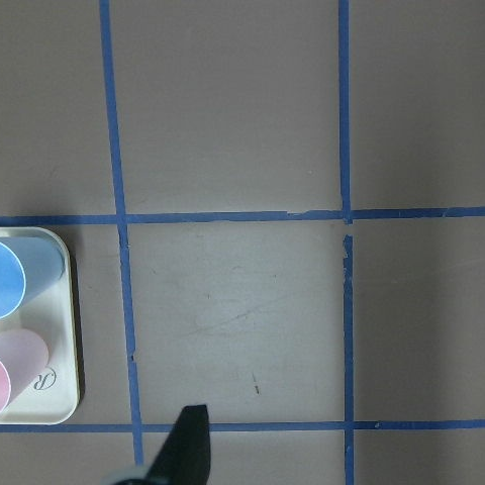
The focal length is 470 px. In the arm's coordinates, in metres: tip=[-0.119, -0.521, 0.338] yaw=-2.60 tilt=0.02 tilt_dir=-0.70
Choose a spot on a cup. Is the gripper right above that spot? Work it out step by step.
Cup: pixel (23, 265)
Spot straight below the gripper: (328, 265)
Offset right in the picture ~ -0.278 m
Offset up in the picture ~ 0.017 m
Picture right, in the arm's axes = (cos(yaw), sin(yaw)) = (cos(-2.60), sin(-2.60)) = (-0.857, -0.516)
Picture up, in the arm's axes = (-sin(yaw), cos(yaw)) = (0.516, -0.857)
Move = offset right * picture right + offset up * picture up = -0.278 * (-0.857, -0.516) + 0.017 * (0.516, -0.857) = (0.247, 0.129) m
Goal = tip + move = (-0.119, -0.521) + (0.247, 0.129) = (0.128, -0.392) m
Distance to move = sqrt(0.247**2 + 0.129**2) = 0.279 m
Lined up (within 0.02 m)? 0.279 >= 0.02, so no
